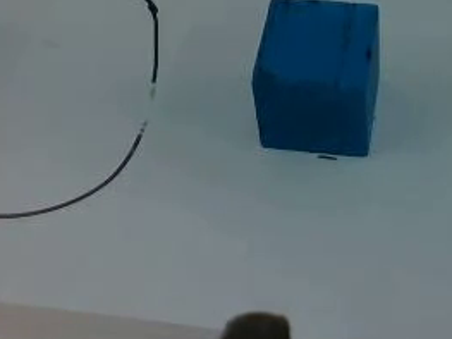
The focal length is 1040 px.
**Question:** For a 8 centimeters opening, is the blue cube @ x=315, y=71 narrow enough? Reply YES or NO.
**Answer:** YES

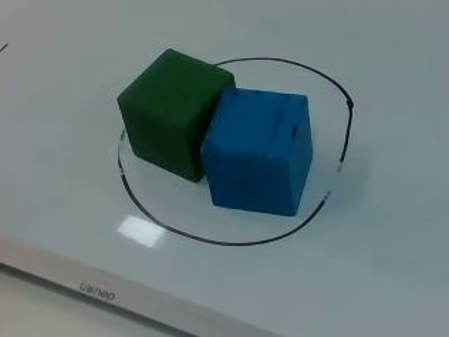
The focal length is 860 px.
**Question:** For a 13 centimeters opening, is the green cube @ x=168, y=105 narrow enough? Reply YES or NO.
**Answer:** YES

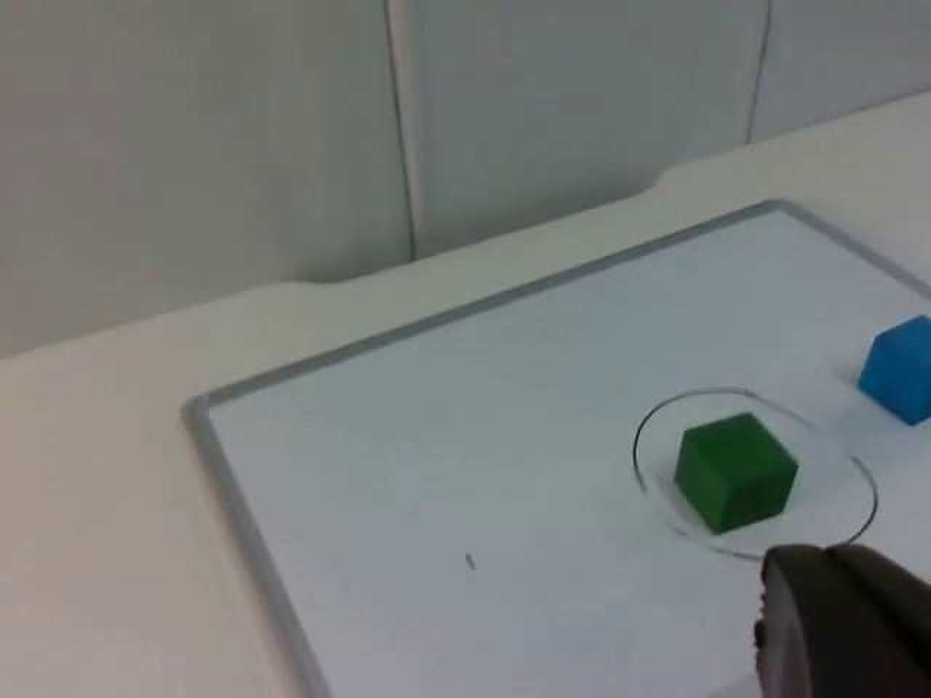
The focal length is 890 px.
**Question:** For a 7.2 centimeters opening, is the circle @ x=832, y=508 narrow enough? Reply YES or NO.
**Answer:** NO

